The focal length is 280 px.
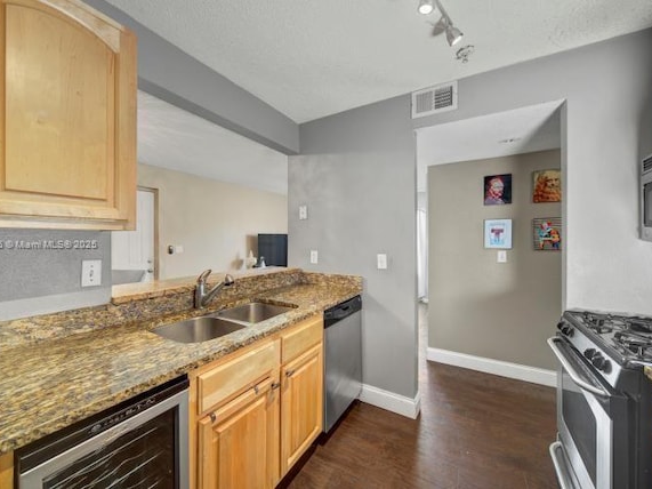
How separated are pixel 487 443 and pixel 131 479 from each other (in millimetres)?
2048

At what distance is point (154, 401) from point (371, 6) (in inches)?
74.1

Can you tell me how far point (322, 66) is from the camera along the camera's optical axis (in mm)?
1843

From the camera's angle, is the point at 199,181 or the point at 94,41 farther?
the point at 199,181

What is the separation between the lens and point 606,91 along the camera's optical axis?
1674mm

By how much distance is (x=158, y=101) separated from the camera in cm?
214

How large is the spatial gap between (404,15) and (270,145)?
1.40 meters

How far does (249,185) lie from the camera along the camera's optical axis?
5.88 m

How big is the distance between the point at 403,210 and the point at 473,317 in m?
1.56

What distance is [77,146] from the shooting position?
3.32 feet

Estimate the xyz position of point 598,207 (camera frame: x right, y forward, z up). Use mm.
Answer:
(1533, 1683, 211)

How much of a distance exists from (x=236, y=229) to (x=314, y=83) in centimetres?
425

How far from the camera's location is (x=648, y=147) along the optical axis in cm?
159

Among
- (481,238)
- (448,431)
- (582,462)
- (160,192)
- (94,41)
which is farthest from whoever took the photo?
(160,192)

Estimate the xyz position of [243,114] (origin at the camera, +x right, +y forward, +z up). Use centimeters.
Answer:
(-62, 208, 97)

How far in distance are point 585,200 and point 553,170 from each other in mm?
1187

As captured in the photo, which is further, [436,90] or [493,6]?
[436,90]

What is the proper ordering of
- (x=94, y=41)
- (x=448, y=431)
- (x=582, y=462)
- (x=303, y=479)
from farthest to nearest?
1. (x=448, y=431)
2. (x=303, y=479)
3. (x=582, y=462)
4. (x=94, y=41)

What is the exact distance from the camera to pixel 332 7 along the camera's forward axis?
1.37 metres

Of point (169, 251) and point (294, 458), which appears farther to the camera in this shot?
point (169, 251)

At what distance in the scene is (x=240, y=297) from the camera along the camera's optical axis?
6.54 ft

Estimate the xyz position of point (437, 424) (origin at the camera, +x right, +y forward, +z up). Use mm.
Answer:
(804, 2111, -1309)

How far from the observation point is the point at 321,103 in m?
2.32
